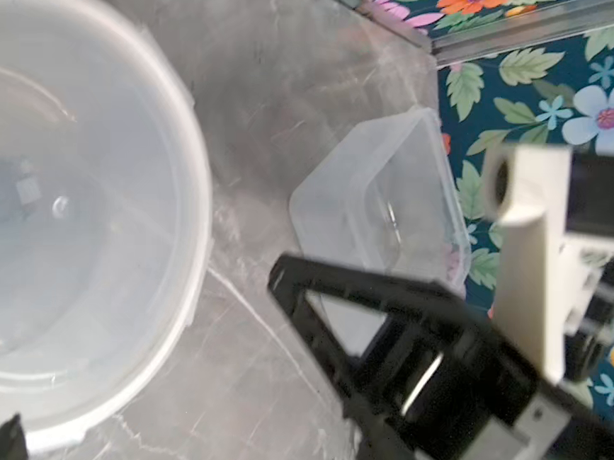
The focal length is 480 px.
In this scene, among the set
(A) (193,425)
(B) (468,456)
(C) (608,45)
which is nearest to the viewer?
(B) (468,456)

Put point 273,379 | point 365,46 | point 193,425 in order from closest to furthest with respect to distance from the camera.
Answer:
point 193,425
point 273,379
point 365,46

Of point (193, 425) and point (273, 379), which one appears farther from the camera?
point (273, 379)

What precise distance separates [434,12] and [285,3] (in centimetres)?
29.2

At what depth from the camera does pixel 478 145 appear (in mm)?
735

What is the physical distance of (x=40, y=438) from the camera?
16.2 cm

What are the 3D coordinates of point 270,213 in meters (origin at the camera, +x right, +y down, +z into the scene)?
(-0.033, -0.014, 0.392)

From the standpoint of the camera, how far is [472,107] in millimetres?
732

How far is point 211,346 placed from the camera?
0.34 m

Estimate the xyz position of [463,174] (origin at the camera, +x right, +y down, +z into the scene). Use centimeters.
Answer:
(21.6, -8.0, 74.8)

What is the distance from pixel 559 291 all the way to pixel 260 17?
289 mm

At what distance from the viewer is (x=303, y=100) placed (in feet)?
1.42

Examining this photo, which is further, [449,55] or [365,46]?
[449,55]

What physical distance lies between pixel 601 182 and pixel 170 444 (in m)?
0.27

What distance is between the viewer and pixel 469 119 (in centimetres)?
73.6

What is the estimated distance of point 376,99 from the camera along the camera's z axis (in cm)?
54.5

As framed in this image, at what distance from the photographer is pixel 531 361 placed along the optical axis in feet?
0.68

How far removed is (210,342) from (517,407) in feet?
0.66

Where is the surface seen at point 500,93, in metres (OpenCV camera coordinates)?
(0.257, -0.181, 0.713)

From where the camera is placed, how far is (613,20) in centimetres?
63.7

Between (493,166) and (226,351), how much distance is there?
216 millimetres

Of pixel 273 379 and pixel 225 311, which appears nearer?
pixel 225 311

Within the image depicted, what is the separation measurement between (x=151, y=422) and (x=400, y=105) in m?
0.44
